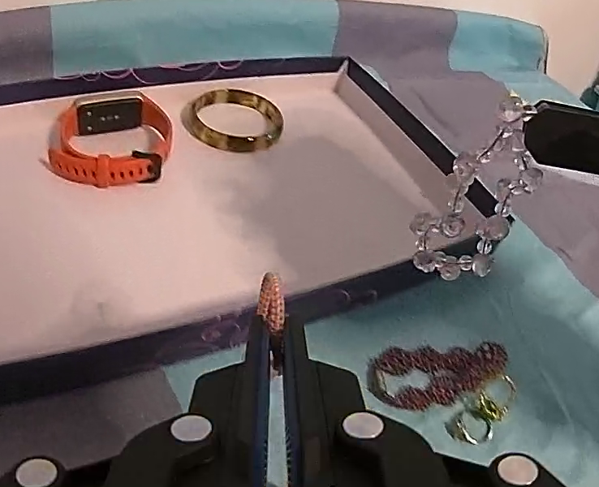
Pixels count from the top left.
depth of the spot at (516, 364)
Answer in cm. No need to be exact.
24 centimeters
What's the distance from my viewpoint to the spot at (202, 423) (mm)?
82 millimeters
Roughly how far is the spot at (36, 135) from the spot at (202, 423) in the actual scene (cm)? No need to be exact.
25 centimeters
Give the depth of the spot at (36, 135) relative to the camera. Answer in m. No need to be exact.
0.27 meters
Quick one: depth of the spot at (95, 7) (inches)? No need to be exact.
13 inches
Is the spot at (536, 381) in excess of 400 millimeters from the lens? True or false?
false
